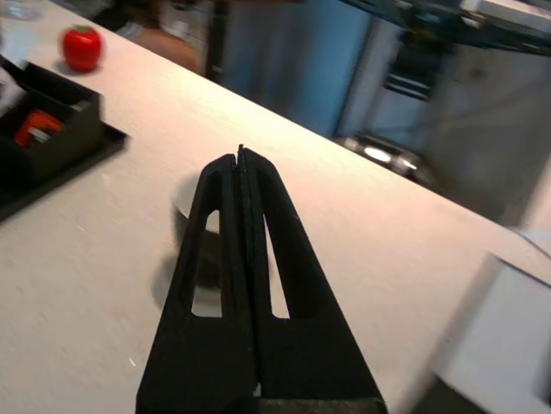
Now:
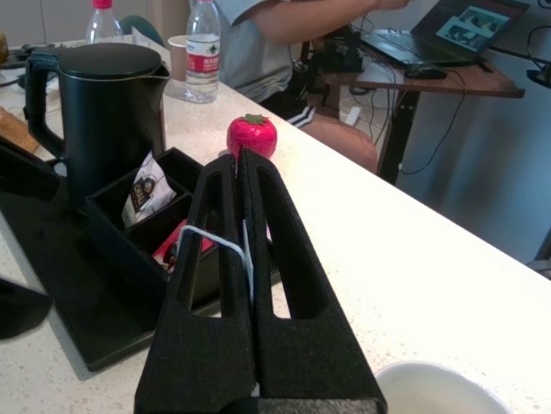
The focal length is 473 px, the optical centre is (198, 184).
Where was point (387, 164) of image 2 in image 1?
[209, 67]
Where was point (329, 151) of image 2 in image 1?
[150, 54]
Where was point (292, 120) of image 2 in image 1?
[119, 31]
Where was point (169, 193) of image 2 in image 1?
[19, 92]
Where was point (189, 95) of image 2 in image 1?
[15, 12]
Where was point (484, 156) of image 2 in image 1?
[285, 56]
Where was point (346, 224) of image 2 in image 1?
[167, 108]
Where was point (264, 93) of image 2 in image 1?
[89, 8]
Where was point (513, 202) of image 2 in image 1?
[309, 93]
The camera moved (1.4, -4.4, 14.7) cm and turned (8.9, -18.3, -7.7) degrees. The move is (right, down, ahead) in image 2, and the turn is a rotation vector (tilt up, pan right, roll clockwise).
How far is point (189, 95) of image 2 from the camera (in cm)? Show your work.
Match in image 1: (15, 12)
Lens distortion: small
Corrected for the turn = (15, 12) rotated by (-8.9, 18.3, 7.7) degrees = (196, 88)
Disparity in x = 196 - 189 = 7 px, too small to triangulate
Depth by eye ≈ 92.9 cm
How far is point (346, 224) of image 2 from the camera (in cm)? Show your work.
Match in image 1: (167, 108)
Lens distortion: small
Corrected for the turn = (167, 108) rotated by (-8.9, 18.3, 7.7) degrees = (326, 188)
Disparity in y = 188 - 224 = -36 px
Pixels from centre = 188 - 184 = 4 px
Depth = (focal length · move down - pixels from centre · move ahead) / disparity = (473 · (-4.4) - 4 · 14.7) / (-36) = (-2081.2 - 58.8) / (-36) = -2140 / (-36) = 59.4 cm
